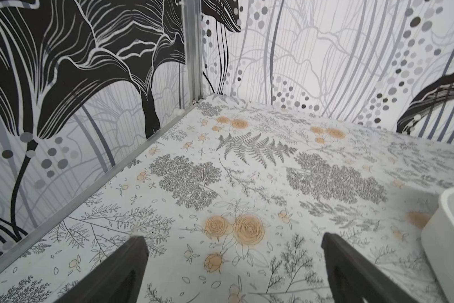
Operator: how far forward along the approach axis is the box at <453, 241> relative to the finger tips
Answer in inches. No need to be exact. Reply in plain English.
Robot: 2 in from the fingertips.
Operator: Quick one: lateral offset from the jaws to the box at <453, 241>? Answer in inches. No need to be exact. Reply in plain English.
Robot: Best guess: 8 in right.
